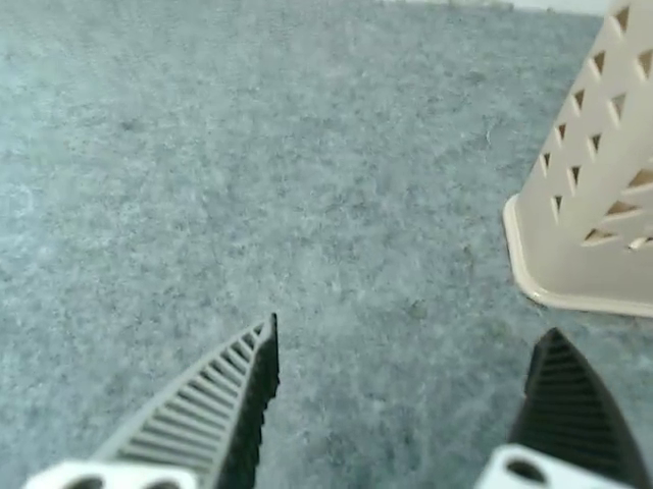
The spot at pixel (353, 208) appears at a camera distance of 237 mm.
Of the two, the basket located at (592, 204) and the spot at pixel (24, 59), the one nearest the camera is the basket located at (592, 204).
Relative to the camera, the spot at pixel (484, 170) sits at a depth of 253 mm.
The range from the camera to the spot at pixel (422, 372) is 187 mm.
